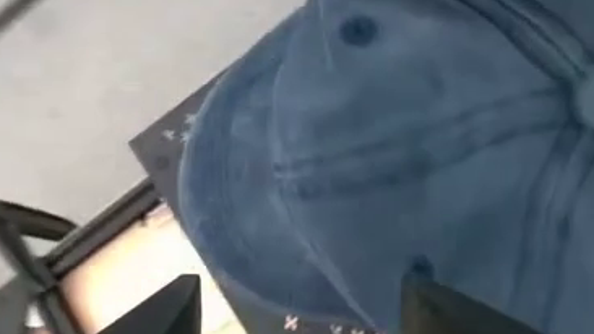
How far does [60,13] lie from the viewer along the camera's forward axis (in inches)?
62.49

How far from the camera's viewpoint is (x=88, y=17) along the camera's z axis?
1560mm

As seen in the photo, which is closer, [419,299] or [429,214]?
[419,299]

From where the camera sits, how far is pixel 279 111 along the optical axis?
0.163 m

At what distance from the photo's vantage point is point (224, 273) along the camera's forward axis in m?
0.186

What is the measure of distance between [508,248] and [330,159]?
0.058 metres

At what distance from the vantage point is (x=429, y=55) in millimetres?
151

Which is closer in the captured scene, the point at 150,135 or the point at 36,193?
the point at 150,135

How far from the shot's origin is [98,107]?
4.843 ft

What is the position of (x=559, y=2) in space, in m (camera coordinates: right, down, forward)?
(0.069, -0.043, 0.147)

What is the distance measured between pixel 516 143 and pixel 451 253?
0.036 metres

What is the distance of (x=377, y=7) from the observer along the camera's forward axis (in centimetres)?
14.9

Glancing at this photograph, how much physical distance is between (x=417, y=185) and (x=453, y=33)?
0.141 ft

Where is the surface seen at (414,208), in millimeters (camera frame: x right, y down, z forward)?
(34, 12, 155)

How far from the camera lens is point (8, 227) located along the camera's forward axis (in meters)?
0.434

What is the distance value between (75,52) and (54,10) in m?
0.177

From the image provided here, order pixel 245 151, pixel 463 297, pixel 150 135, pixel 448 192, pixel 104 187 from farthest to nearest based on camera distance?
pixel 104 187 → pixel 150 135 → pixel 245 151 → pixel 448 192 → pixel 463 297

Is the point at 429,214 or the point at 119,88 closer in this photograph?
the point at 429,214

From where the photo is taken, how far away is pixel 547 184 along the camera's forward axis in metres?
0.156

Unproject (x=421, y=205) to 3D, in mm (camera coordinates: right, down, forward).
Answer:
(35, 11, 155)

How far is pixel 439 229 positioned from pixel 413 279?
5.6 cm

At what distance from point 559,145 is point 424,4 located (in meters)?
0.055

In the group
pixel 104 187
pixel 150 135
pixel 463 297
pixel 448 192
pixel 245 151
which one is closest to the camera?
pixel 463 297
